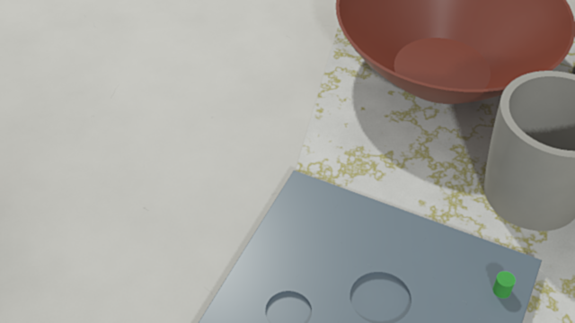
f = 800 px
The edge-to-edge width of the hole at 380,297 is 1.4 in.
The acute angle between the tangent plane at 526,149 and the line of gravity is 0 deg.
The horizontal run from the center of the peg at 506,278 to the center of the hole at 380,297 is 2.9 in.
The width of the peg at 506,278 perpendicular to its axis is 0.4 in.
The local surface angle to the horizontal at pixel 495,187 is 85 deg.
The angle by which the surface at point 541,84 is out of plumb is 1 deg.
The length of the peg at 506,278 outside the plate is 0.5 in.
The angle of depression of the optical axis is 48 deg.
